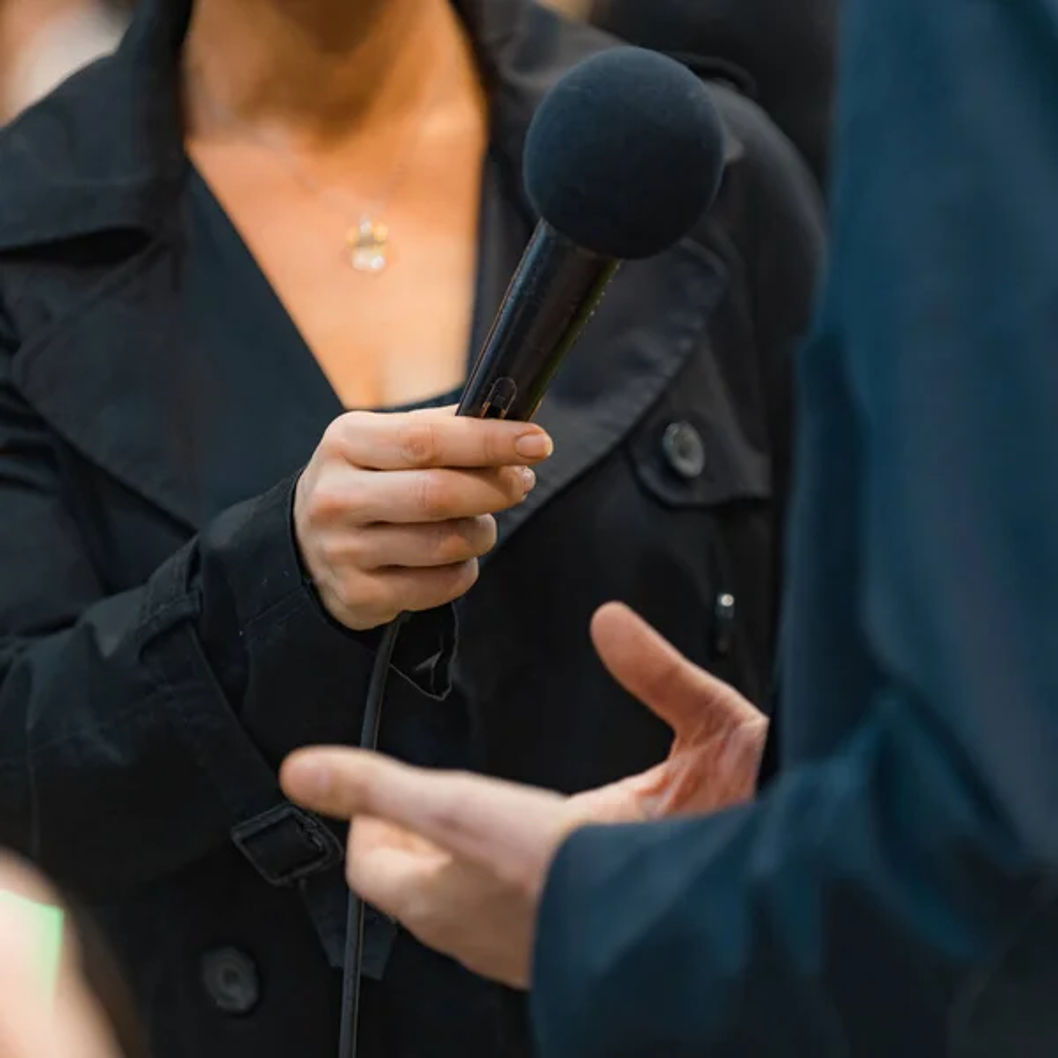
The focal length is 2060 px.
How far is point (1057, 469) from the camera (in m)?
0.570
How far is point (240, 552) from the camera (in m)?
0.907
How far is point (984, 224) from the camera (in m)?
0.577
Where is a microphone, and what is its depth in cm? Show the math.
Position in the image: (595, 210)
Endpoints: (489, 415), (672, 62)
Apparent span = √((672 - 489)² + (415 - 62)²) = 398 px
Actual span ≈ 14.0 cm
Depth = focal length · actual span / apparent span = 2060 · 14.0 / 398 = 72.5 cm
